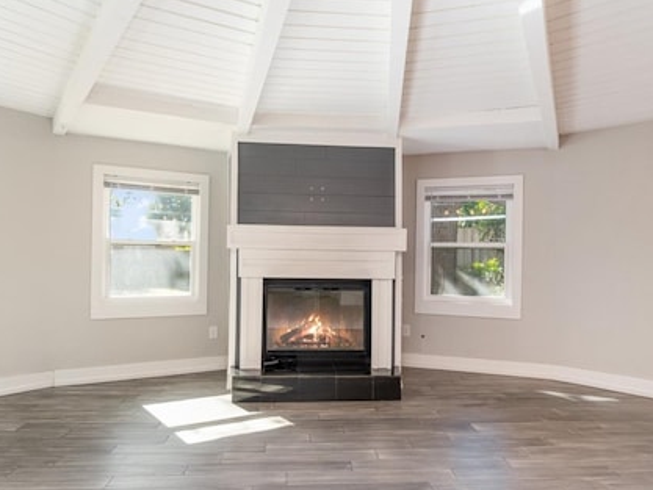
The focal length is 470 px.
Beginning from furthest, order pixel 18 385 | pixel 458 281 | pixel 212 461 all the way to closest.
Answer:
1. pixel 458 281
2. pixel 18 385
3. pixel 212 461

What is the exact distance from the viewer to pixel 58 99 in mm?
3873

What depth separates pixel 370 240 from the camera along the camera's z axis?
397 cm

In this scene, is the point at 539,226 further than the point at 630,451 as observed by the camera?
Yes

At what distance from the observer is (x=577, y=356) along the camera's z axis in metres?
4.23

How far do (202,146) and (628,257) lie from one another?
4033 millimetres

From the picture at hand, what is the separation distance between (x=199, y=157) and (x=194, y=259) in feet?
3.32

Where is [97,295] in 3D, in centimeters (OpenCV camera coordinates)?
(-206, 46, 430)

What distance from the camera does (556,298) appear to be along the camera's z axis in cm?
434

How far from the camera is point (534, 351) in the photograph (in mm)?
4420

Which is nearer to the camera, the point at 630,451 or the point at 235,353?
the point at 630,451

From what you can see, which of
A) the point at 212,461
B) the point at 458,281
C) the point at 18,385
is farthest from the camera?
the point at 458,281

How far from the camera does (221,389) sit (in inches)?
159

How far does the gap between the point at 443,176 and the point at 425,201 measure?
0.32 metres

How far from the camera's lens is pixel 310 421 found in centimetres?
325

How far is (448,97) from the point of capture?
378 cm

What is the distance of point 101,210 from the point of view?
433 centimetres

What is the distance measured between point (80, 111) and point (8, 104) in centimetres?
64

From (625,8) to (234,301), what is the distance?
11.3 ft

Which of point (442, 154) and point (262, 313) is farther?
point (442, 154)

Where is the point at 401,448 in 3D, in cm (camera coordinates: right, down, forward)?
(45, 123, 278)

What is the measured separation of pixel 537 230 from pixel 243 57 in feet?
10.1

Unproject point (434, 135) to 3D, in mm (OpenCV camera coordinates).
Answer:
(967, -973, 4166)
